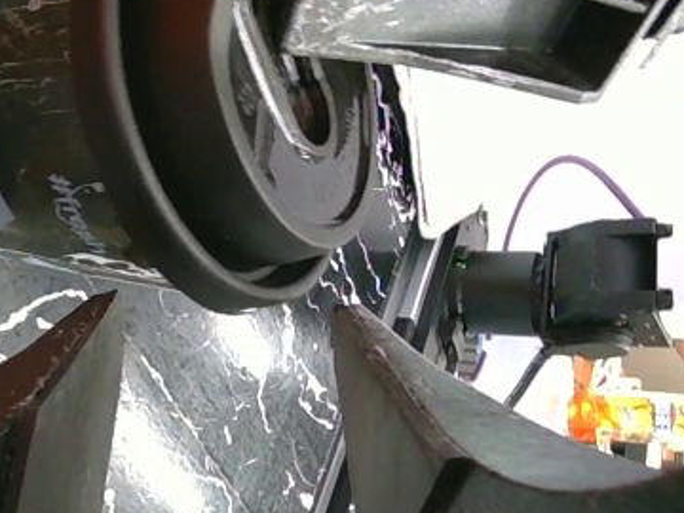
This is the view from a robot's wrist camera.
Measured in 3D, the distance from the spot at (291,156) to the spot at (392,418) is 2.3 inches.
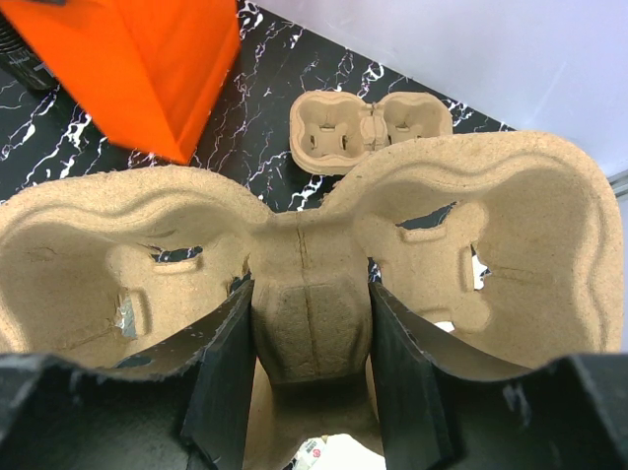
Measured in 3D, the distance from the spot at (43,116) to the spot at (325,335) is 22.8 inches.
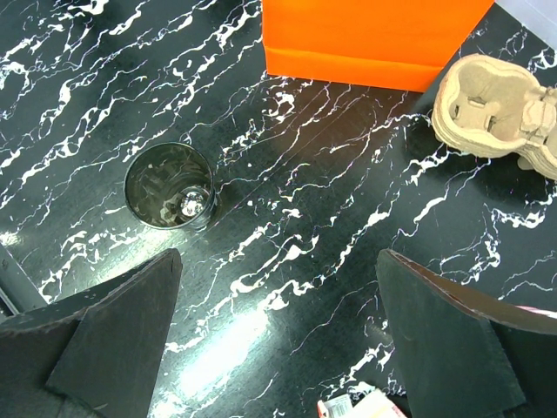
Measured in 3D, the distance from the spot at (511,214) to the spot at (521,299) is 4.0 inches.
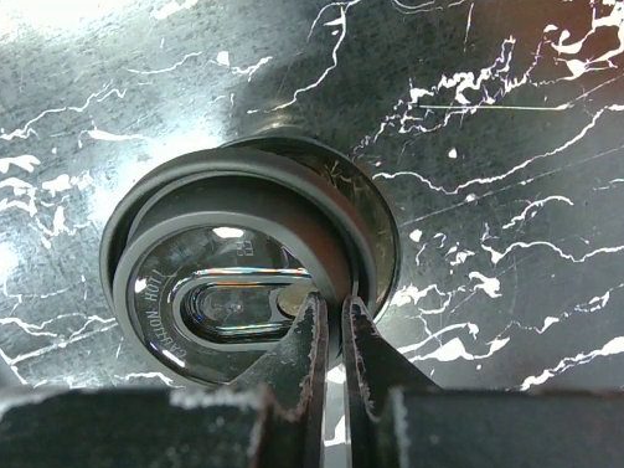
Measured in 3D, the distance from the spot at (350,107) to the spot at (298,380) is 7.4 inches.
